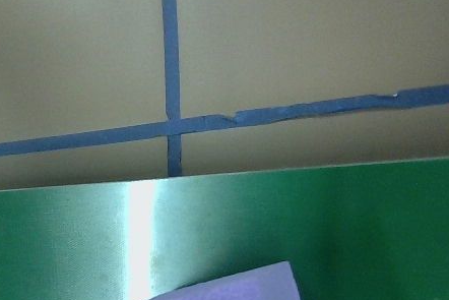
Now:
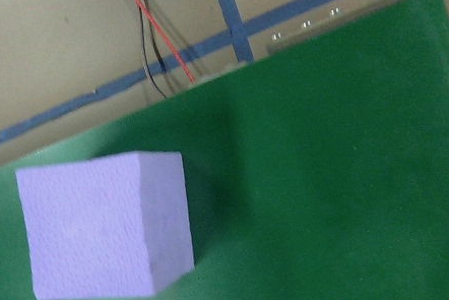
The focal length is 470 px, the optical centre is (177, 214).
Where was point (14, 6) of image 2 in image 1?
out of view
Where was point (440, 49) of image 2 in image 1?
out of view
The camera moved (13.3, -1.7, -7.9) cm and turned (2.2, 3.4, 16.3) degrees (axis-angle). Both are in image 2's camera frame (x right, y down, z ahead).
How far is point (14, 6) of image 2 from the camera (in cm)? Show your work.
Match in image 1: out of view, so can't triangulate
Depth ~ 35.3 cm
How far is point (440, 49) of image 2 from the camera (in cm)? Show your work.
Match in image 1: out of view, so can't triangulate
Depth ~ 20.7 cm
